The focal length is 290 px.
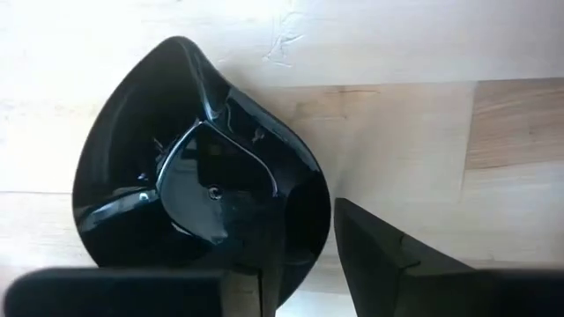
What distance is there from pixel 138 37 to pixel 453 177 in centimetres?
12.7

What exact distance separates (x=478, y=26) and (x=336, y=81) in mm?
44

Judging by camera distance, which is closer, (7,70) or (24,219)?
(7,70)

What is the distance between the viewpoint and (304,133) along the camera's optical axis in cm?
10.6

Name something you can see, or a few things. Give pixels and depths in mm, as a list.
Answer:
- pointed plate (176, 176): 91 mm

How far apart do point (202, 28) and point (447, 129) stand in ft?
0.302

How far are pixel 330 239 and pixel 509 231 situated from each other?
0.217ft

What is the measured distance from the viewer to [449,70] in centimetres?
8.9

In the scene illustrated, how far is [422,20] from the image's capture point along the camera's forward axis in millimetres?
86

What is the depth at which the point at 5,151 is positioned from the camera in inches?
5.58

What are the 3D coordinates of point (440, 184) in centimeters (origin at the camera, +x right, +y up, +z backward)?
(5.8, -0.9, -10.3)

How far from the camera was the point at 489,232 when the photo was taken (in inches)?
4.15

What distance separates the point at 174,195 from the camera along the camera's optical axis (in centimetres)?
9.2

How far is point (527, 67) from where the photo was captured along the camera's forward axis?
0.276 ft

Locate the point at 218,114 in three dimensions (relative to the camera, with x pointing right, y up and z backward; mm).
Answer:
(-20, 14, -88)

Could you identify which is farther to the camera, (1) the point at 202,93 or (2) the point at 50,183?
(2) the point at 50,183

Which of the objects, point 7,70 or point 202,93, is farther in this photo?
point 7,70

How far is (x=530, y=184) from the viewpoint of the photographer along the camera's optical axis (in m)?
0.096
